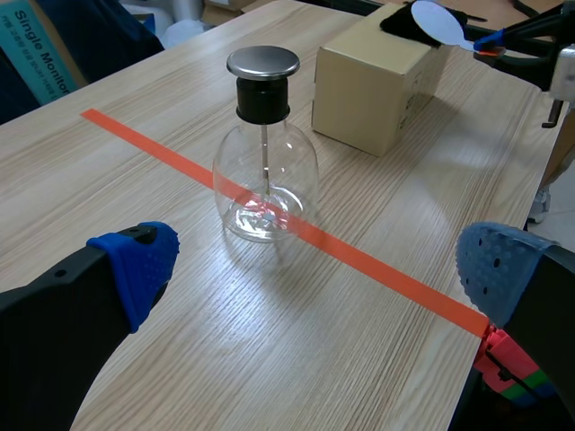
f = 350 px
Input: What's the distance to the surface at (281, 275) from the camera position?
Output: Roughly 12.0 inches
Input: The surface at (474, 169) — depth?
Output: Roughly 15.6 inches
Input: For this image, is the camera closer to the surface at (524, 224) or not, when compared with the surface at (115, 126)?
Output: Yep
Input: What's the depth to the surface at (24, 230)?
Output: Roughly 13.3 inches
Input: What's the distance from my viewpoint to the surface at (405, 304)?
Output: Roughly 11.3 inches
Input: The surface at (389, 76) is how far from the camera?
Output: Roughly 13.5 inches
Input: Distance from the surface at (24, 230) to the surface at (524, 224)?
Output: Roughly 19.2 inches
Input: what is distance between the surface at (474, 169) and the surface at (115, 126)
Output: Roughly 17.3 inches
